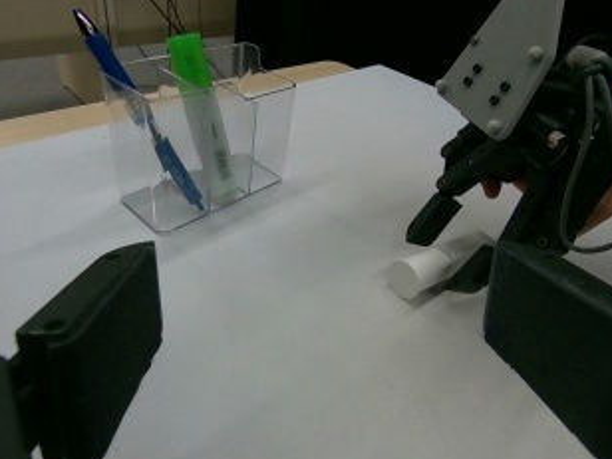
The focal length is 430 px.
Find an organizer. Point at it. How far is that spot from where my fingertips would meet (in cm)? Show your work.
Where the fingertips would meet: at (326, 263), depth ≈ 11.4 cm
Organizer: at (146, 189), depth ≈ 29.0 cm
Forward = object depth - fingertip depth = 29.0 - 11.4 = 17.6 cm
Right of the fingertips ≈ -10.6 cm
Down from the fingertips ≈ -3.8 cm
Distance = √(forward² + right² + down²) = √(17.6² + (-10.6)² + (-3.8)²) = 20.9 cm
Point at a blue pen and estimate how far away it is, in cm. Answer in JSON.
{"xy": [96, 40], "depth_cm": 25.6}
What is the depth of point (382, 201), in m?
0.376
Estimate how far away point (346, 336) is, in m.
0.256
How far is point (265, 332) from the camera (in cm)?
25.1
